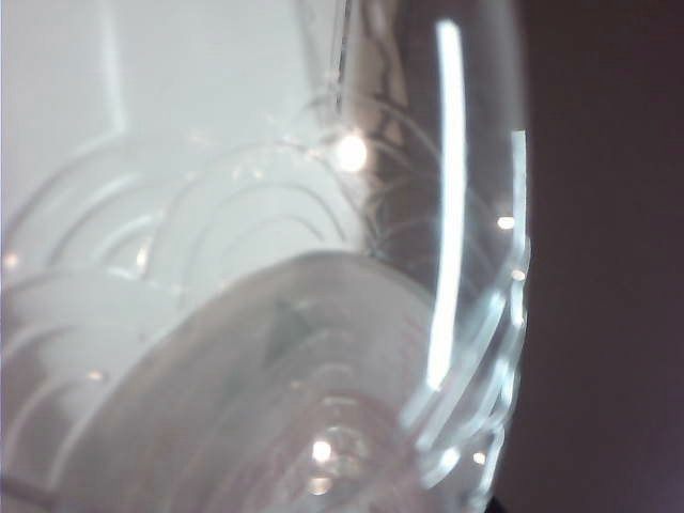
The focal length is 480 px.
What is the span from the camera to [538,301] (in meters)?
0.45

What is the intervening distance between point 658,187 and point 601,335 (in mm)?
133

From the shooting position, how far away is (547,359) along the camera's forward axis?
445 millimetres

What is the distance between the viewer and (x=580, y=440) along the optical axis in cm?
43.6

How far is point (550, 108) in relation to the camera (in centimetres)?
43.7

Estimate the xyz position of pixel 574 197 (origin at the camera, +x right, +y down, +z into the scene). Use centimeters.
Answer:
(20.0, -5.1, 43.1)

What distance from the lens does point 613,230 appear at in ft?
1.38

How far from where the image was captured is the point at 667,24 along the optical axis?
0.40 metres

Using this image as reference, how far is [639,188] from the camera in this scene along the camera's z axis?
0.41m

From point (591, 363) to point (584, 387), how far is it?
2.2cm

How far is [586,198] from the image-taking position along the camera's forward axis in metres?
0.43

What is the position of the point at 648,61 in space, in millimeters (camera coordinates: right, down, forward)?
(249, -161, 404)

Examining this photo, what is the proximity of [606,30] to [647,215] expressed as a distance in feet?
0.53

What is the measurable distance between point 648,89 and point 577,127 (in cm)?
6.0

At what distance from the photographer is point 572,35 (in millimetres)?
427

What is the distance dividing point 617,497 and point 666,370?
121 mm

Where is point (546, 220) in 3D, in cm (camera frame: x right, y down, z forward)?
(17.9, -3.1, 44.1)

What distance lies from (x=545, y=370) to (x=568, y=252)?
0.357 feet
